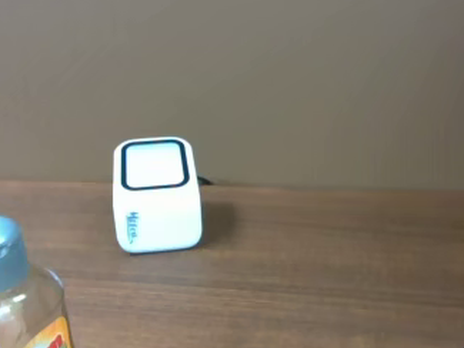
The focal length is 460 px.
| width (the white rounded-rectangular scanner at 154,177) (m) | 0.088 |
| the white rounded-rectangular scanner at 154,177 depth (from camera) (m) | 0.499 |
